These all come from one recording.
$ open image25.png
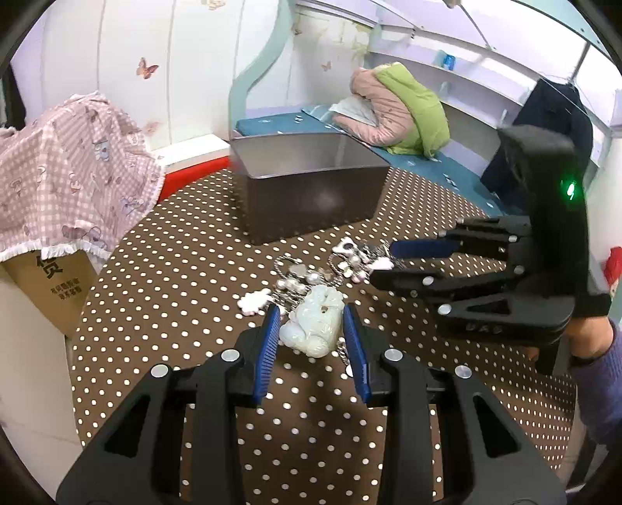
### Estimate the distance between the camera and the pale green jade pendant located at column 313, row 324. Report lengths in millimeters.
113 millimetres

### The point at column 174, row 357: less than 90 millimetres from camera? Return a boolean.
false

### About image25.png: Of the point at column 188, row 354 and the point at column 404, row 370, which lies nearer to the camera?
the point at column 404, row 370

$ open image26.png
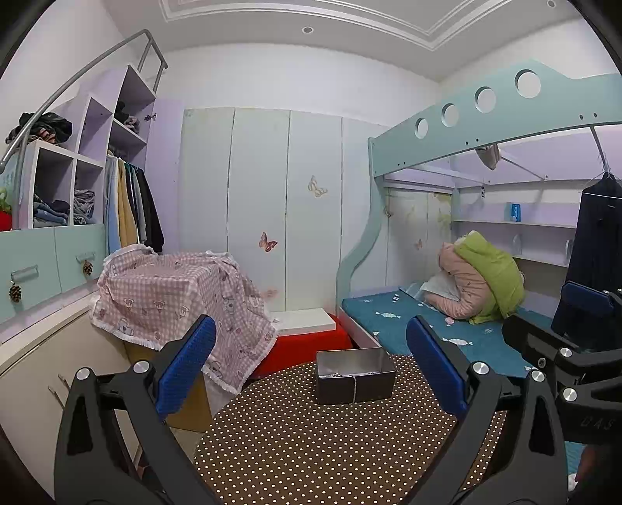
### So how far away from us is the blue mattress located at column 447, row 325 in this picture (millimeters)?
1197 millimetres

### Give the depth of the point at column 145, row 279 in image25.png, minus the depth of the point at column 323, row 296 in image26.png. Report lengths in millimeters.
-1577 millimetres

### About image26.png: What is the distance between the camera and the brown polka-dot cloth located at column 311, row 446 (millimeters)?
268 millimetres

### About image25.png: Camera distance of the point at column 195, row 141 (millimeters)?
1149 millimetres

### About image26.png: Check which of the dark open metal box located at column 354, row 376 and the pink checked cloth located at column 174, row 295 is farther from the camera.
the pink checked cloth

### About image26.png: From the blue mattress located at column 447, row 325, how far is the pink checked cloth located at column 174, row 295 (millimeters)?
1416 millimetres

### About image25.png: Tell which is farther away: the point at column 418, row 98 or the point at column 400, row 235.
the point at column 418, row 98

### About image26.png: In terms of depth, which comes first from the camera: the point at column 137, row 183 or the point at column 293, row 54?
the point at column 137, row 183

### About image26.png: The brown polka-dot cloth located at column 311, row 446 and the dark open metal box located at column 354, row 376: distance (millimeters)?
143 millimetres

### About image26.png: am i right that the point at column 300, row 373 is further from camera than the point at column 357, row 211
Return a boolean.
false

